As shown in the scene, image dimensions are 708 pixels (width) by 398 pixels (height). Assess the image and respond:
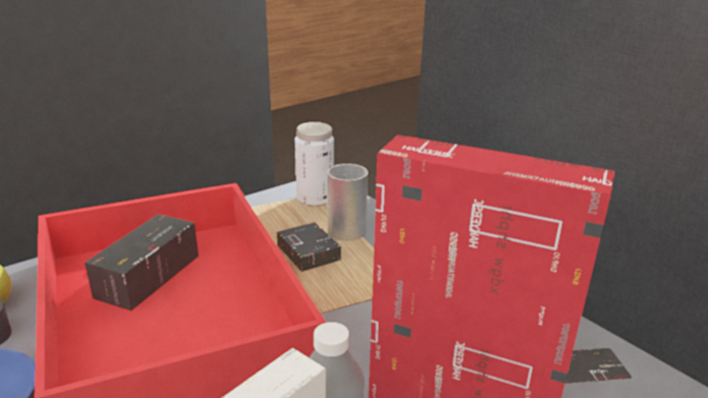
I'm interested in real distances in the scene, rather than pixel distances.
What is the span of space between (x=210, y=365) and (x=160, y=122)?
0.719m

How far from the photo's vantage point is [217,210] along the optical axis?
0.999m

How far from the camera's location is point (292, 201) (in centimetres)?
111.4

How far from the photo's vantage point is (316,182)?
3.506 feet

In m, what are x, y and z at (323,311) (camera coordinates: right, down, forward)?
(-0.042, 0.154, 0.816)

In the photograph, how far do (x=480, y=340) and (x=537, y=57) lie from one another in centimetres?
66.5

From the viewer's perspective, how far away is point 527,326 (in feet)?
1.792

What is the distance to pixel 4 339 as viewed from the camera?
0.750 meters

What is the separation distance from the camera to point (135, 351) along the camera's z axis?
0.732 m

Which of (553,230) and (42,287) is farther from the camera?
(42,287)

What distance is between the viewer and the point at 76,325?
776 mm

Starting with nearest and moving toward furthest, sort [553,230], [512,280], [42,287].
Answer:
[553,230] < [512,280] < [42,287]

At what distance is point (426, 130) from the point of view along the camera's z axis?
1352 millimetres

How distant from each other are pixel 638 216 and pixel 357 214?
46.5 cm

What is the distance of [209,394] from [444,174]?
1.175 ft

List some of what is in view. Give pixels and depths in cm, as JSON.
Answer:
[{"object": "jar", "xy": [313, 162], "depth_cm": 105.1}, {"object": "mug", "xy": [346, 202], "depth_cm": 95.5}, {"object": "box", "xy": [142, 262], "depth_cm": 80.5}]

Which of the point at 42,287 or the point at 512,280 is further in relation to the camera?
the point at 42,287

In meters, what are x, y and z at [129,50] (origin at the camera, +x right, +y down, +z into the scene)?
(-0.423, -0.280, 1.136)
